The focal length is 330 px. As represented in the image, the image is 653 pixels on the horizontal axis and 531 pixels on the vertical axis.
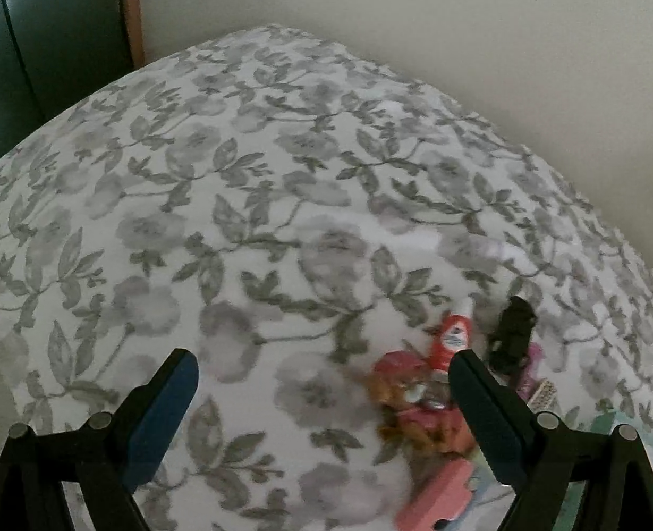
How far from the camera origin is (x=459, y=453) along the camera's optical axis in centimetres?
18.4

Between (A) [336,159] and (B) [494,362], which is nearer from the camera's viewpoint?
(B) [494,362]

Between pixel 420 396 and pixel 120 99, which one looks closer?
pixel 420 396

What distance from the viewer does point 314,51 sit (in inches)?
19.32

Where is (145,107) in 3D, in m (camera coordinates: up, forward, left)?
(0.218, 0.363, 0.249)

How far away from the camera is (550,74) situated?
1.137 feet

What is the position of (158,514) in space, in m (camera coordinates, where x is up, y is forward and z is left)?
(-0.173, 0.154, 0.115)

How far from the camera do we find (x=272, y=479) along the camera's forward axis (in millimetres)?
183

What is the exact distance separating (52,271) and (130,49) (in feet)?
4.336

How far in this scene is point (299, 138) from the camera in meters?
0.353

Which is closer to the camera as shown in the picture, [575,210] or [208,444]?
[208,444]

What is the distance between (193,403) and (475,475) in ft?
0.661

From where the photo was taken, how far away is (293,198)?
0.297m

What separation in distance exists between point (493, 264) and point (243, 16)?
792 mm

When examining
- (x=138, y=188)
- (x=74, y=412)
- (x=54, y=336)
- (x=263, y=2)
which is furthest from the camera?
(x=263, y=2)

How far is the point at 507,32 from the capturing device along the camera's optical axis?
348mm

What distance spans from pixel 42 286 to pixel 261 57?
1.529 feet

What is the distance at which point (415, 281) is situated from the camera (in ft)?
0.900

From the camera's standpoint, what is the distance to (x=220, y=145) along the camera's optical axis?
33.3 centimetres

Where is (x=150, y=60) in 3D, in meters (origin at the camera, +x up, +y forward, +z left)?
(0.874, 1.041, 0.749)

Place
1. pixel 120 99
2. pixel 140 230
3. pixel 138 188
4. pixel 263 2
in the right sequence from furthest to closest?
pixel 263 2, pixel 120 99, pixel 138 188, pixel 140 230

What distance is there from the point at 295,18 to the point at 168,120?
41.9cm

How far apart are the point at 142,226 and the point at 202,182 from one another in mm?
74
